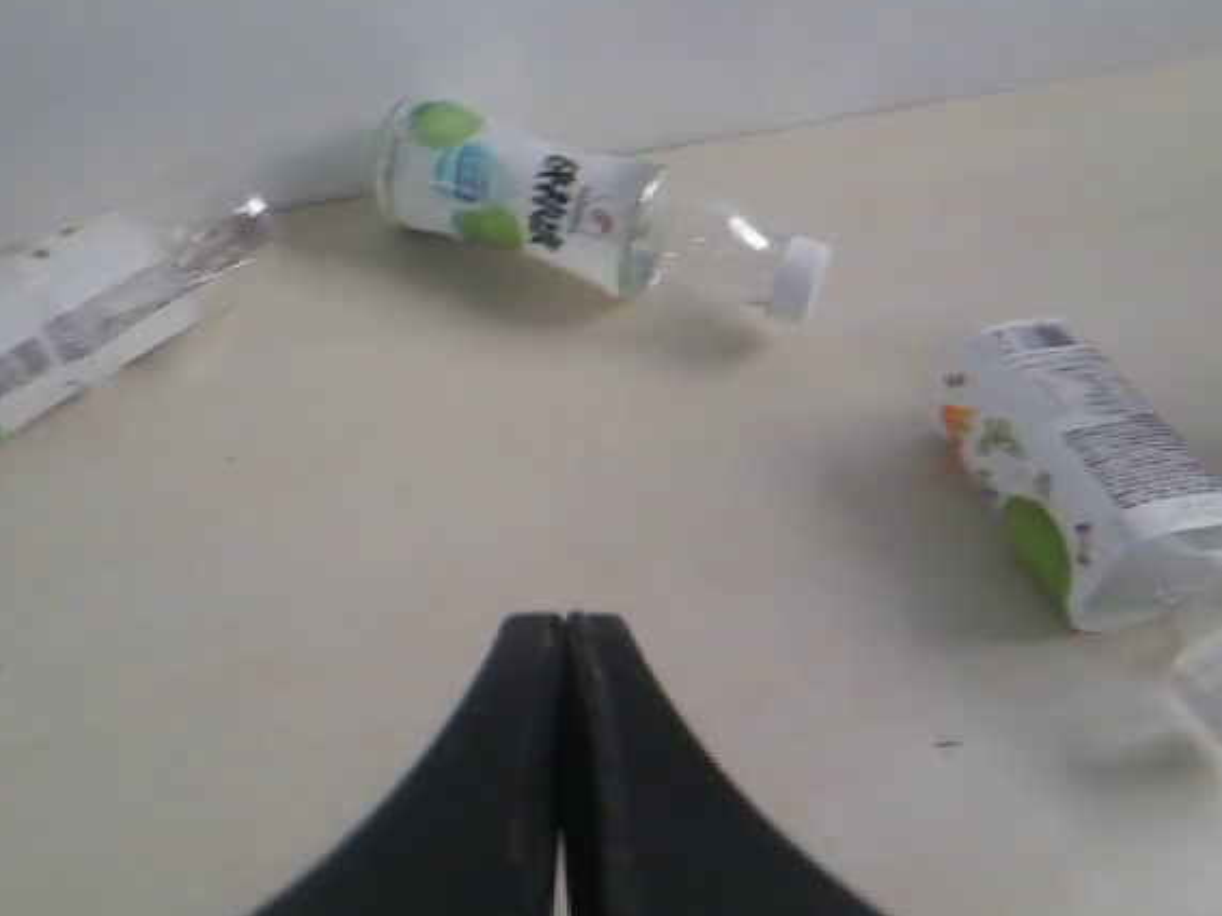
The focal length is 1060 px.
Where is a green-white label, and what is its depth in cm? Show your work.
Pixel: (460, 175)
Opposite edges: (380, 151), (644, 232)
Span in pixels = √((644 − 380)² + (232 − 151)²) = 276 px
True span ≈ 14.0 cm
Distance from the camera = focal length × true span / span in pixels = 1060 × 14.0 / 276 = 53.8 cm
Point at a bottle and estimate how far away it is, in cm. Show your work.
Pixel: (606, 218)
Opposite edges: (378, 144), (818, 291)
Span in pixels = √((818 − 378)² + (291 − 144)²) = 464 px
True span ≈ 22.7 cm
Distance from the camera = focal length × true span / span in pixels = 1060 × 22.7 / 464 = 51.9 cm
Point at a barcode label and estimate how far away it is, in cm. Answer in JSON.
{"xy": [22, 361], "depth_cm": 41.7}
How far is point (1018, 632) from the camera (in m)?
0.410
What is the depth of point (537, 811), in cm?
7.9
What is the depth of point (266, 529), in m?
0.424
